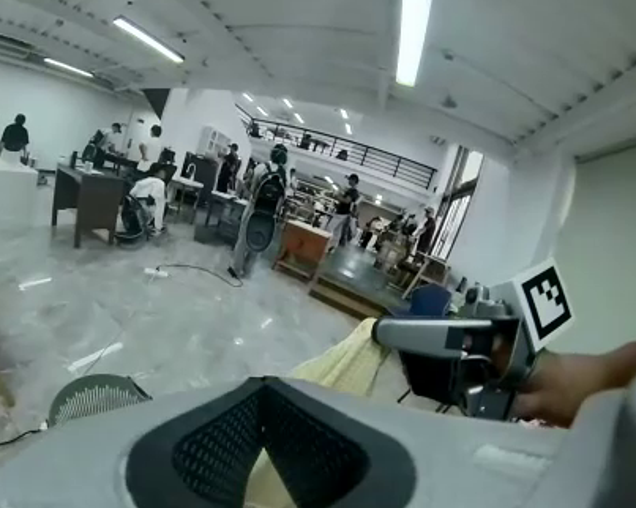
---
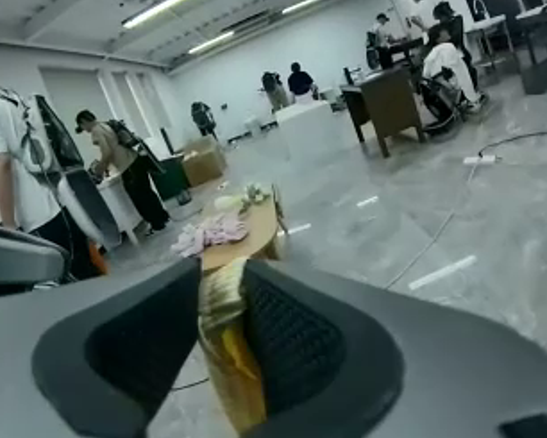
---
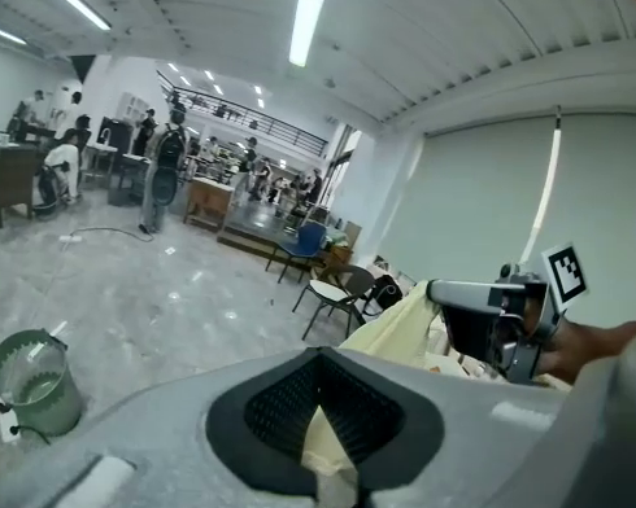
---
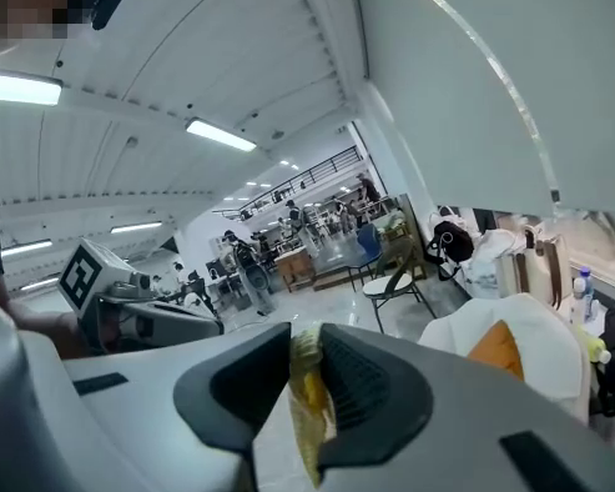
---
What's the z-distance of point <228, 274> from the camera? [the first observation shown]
8.6 ft
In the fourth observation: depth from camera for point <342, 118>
9.7 ft
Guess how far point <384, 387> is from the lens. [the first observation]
5.9 ft
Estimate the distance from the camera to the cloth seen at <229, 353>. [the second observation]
0.4 ft
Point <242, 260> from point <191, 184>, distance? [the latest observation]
6.6 ft
